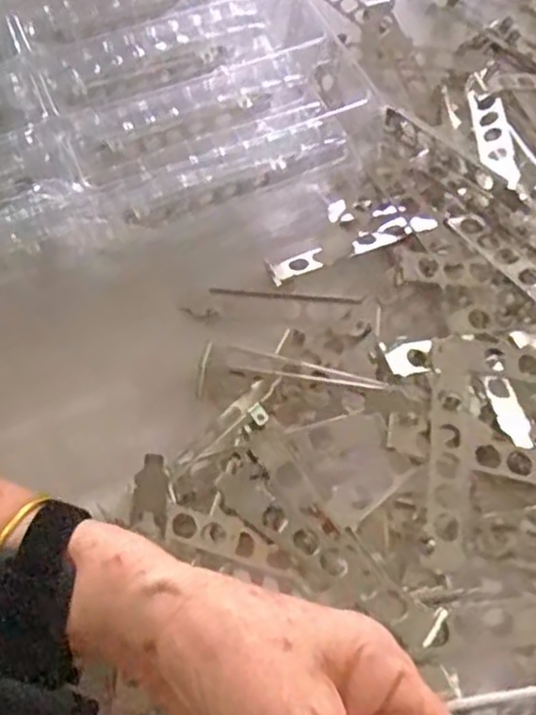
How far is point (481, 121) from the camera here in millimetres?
488

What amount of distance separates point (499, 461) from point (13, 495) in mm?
248

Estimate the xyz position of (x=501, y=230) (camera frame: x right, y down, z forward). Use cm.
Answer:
(14.1, -8.3, 45.1)

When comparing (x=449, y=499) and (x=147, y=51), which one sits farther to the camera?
(x=147, y=51)

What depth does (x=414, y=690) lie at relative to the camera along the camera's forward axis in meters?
0.274

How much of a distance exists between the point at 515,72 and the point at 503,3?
3.87 inches

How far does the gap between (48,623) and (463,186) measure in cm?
36.4

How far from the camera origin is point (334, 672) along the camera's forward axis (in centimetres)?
26.7

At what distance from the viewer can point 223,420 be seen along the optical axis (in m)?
0.386

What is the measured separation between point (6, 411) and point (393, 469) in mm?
223

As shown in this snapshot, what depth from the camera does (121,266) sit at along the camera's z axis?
15.95 inches

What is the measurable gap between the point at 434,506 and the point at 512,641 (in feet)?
0.240

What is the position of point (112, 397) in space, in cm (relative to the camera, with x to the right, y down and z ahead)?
(-9.8, 2.4, 40.7)

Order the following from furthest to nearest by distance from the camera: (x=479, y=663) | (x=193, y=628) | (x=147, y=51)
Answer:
(x=147, y=51) > (x=479, y=663) > (x=193, y=628)

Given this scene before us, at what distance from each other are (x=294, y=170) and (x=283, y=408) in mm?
142

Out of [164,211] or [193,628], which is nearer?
[193,628]

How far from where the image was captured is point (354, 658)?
27.0cm

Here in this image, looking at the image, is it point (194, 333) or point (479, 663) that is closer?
point (479, 663)

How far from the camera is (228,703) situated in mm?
253

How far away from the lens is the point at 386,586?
0.346 meters

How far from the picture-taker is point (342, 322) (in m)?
0.423

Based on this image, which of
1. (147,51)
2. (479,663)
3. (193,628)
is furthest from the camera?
(147,51)

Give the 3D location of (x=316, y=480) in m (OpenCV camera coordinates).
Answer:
(0.021, 0.063, 0.371)
